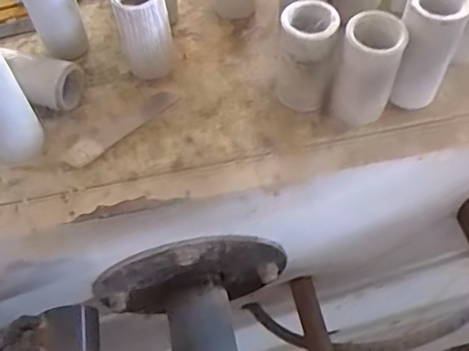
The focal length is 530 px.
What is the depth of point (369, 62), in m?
0.367
